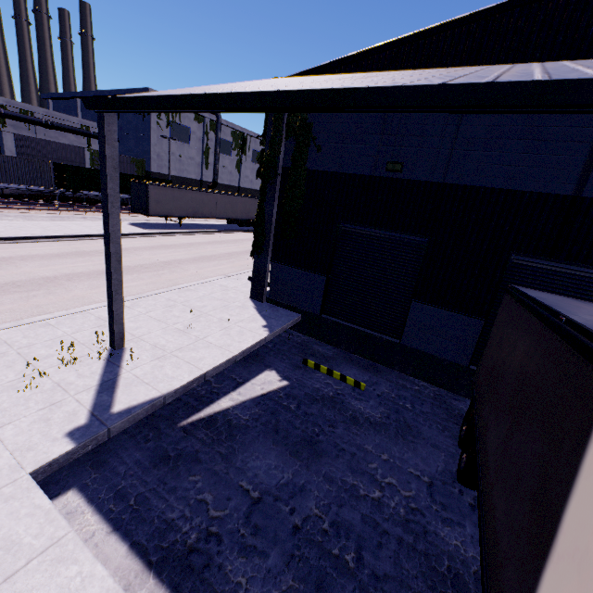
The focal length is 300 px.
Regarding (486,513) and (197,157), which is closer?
(486,513)

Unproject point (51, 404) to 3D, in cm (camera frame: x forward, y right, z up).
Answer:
(545, -450, -198)

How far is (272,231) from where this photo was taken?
37.2ft

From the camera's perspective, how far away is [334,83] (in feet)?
15.0

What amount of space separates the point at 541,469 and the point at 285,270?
955 centimetres

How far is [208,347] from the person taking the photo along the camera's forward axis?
8156 millimetres

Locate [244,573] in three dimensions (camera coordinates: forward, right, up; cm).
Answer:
(396, -70, -369)

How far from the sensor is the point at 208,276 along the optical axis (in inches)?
610

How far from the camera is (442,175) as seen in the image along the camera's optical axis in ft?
27.0

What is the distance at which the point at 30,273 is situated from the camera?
12148mm

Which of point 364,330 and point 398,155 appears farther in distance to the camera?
point 364,330

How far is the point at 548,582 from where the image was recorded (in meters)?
2.06

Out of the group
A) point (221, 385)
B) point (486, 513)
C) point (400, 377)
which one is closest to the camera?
point (486, 513)

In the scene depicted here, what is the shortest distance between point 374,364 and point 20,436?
9595 mm

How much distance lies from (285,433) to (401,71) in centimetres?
916

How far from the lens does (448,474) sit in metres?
6.34

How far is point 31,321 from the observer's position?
804cm

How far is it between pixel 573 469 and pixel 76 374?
7.91 meters

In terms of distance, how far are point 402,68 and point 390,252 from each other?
16.7 ft

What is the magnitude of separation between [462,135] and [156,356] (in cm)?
978

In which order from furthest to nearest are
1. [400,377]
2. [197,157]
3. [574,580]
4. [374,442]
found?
[197,157]
[400,377]
[374,442]
[574,580]

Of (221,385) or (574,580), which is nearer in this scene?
(574,580)

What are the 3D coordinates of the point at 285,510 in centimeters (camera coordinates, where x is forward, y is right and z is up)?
(491, -18, -354)
